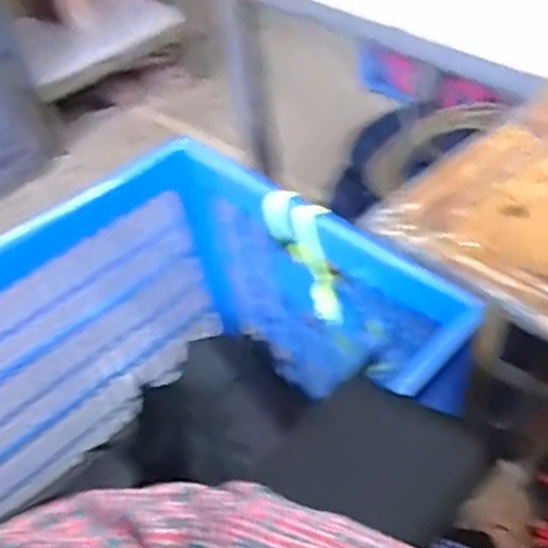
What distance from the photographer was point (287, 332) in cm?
137.9

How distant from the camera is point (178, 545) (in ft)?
0.992

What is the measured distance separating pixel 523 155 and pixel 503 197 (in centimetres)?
6.9

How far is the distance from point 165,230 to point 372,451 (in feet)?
2.330

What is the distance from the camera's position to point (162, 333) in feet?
4.466

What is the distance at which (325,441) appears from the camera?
0.658 metres

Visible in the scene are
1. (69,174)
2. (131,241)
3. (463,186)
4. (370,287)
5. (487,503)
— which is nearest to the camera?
(463,186)

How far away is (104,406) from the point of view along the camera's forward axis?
1331 millimetres

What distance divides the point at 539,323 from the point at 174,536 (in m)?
0.324

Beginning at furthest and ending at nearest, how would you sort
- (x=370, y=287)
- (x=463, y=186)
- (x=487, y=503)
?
1. (x=370, y=287)
2. (x=487, y=503)
3. (x=463, y=186)

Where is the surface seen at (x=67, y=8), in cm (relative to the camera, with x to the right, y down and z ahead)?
(-65.2, -84.8, 259.8)

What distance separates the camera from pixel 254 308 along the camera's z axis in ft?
4.646

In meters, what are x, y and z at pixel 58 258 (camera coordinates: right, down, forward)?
(-0.316, -0.015, 1.140)

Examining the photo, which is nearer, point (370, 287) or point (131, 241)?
point (370, 287)

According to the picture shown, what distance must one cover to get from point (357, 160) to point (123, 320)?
63.5 centimetres

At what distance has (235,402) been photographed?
4.050ft

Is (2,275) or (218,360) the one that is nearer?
(2,275)

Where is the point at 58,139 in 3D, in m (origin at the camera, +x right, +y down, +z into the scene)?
(-0.568, -0.347, 2.107)

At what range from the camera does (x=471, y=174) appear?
0.620m

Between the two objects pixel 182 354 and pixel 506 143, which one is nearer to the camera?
pixel 506 143

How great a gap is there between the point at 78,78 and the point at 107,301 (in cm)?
103.2

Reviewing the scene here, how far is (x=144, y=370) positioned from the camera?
4.419 ft
